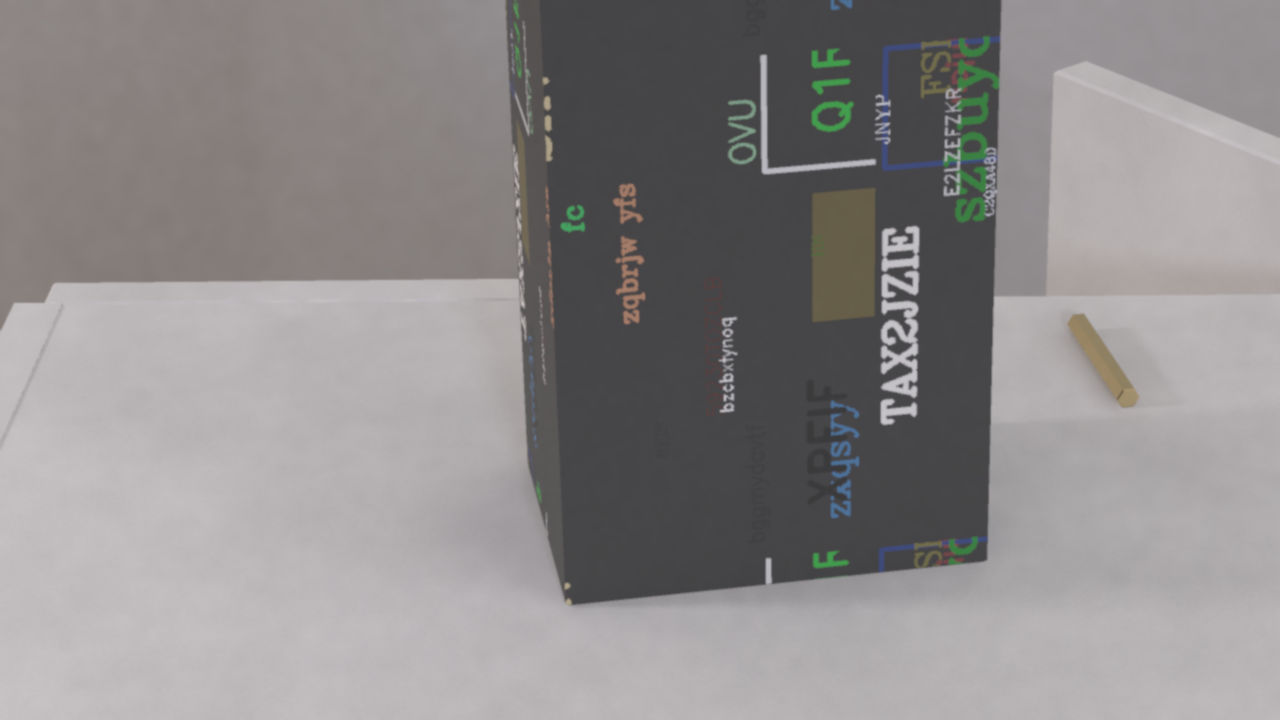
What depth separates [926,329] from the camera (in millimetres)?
709

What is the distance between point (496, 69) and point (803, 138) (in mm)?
2963

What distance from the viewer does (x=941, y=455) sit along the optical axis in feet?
2.375

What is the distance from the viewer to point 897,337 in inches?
27.90

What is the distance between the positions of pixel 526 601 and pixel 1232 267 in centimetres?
32.6

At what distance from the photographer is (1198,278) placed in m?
0.982

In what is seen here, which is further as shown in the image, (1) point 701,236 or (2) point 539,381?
(2) point 539,381

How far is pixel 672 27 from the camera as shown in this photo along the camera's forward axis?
66.8cm

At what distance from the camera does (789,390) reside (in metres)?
0.710

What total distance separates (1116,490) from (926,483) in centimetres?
6.4

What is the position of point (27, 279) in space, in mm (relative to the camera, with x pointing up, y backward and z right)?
(98, -3933, -748)

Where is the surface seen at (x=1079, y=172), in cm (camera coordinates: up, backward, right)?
(5.9, -101.3, 13.8)

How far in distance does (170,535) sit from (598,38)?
17.6 cm

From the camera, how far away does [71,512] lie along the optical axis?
2.531ft

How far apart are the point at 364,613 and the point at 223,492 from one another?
70mm

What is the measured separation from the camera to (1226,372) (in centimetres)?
82.1

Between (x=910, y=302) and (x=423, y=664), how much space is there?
5.24 inches

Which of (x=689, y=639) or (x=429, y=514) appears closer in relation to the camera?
(x=689, y=639)

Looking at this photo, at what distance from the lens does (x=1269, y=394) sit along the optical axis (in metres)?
0.809

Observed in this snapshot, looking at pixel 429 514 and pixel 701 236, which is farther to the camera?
pixel 429 514

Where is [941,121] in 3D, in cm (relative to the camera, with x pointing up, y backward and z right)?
(5.1, -68.7, 6.4)
